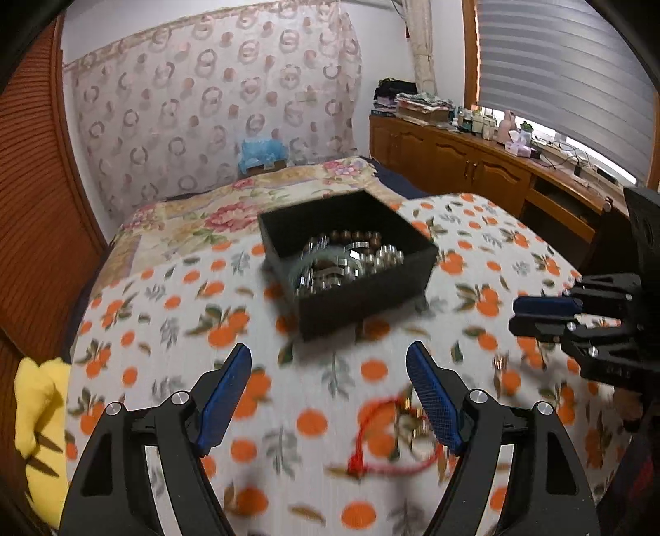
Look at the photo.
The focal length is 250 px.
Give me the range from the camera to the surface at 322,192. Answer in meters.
Approximately 1.103 meters.
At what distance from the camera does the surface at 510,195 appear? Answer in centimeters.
It's roughly 104.4 centimeters from the lens.
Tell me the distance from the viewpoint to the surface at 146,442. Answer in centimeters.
Somewhere near 5.5 centimeters.
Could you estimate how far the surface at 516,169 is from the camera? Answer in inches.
It's roughly 37.4 inches from the lens.
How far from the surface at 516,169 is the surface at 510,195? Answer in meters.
It's about 0.152 meters.
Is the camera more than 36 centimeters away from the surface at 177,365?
no
